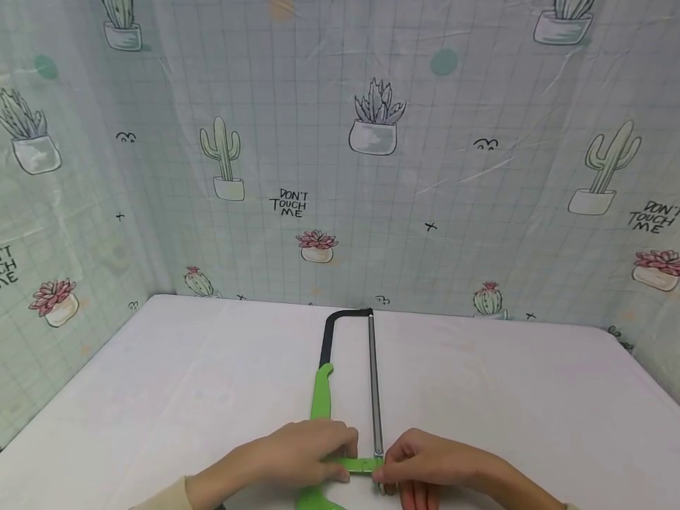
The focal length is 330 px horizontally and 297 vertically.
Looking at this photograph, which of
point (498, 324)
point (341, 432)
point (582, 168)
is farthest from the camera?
point (498, 324)

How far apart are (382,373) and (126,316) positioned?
0.54m

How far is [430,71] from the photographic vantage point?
19.59 inches

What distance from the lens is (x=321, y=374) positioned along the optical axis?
0.57m

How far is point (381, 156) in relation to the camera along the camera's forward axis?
567 millimetres

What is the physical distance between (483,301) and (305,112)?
1.769 ft

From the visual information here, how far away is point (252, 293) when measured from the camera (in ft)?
2.46

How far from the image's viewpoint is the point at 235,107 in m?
0.54

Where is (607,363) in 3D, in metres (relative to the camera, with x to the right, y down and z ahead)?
(0.485, 0.219, 0.636)

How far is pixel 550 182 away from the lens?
1.892 ft

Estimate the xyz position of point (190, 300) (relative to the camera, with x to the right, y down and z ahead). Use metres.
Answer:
(-0.350, 0.117, 0.754)

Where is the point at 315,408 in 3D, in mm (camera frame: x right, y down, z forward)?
(-39, 265, 514)

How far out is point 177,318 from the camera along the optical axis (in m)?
0.70

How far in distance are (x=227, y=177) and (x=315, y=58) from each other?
10.28 inches

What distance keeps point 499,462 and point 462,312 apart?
381mm

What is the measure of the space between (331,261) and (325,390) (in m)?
0.28

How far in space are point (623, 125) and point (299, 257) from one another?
1.876ft

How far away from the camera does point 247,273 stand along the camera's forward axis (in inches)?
28.39

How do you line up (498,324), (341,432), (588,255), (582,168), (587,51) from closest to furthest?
(341,432), (587,51), (582,168), (588,255), (498,324)

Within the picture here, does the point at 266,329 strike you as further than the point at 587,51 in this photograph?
Yes

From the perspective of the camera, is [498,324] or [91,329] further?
[498,324]

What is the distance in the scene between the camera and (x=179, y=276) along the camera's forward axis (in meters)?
0.74

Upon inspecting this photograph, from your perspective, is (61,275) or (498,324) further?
(498,324)
